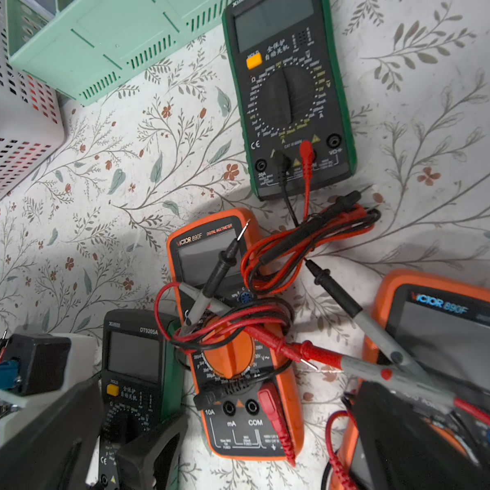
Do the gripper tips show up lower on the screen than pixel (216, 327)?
yes
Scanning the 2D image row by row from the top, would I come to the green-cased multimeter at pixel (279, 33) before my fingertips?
yes
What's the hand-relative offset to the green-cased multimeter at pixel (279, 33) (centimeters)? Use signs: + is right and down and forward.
4, -13, 21
